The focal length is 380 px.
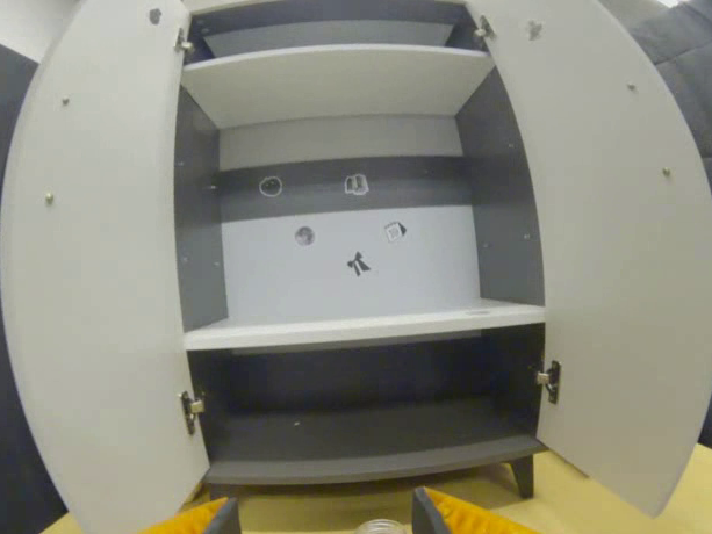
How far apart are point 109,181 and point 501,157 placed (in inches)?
22.63

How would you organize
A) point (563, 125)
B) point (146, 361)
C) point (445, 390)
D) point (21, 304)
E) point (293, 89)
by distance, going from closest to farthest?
point (21, 304)
point (146, 361)
point (563, 125)
point (293, 89)
point (445, 390)

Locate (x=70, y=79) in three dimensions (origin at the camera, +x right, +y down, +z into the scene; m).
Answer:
(-0.226, -0.192, 0.202)

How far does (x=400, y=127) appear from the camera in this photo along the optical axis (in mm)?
760

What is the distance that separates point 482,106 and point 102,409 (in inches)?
29.67

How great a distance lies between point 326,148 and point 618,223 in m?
0.59

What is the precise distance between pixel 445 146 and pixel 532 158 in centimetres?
32.7

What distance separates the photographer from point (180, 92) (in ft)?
1.64

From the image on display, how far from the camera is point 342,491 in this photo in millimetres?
515

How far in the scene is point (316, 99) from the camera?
0.65 metres

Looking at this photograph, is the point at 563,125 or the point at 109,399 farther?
the point at 563,125

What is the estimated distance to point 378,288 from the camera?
74.8 cm

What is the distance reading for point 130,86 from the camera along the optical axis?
0.31 meters

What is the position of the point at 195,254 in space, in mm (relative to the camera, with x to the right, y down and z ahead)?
(-253, -27, 553)

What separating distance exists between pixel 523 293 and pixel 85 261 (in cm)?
58.2

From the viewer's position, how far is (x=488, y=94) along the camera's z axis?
0.57m

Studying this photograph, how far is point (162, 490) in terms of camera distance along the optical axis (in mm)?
279

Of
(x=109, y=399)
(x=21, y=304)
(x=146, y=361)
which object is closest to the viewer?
(x=21, y=304)

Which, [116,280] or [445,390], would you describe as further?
[445,390]

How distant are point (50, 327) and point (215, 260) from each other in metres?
0.48

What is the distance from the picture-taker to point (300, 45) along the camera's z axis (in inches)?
26.21

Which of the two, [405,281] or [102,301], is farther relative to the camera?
[405,281]

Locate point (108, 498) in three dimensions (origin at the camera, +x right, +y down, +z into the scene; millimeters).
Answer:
(-199, 208, 194)
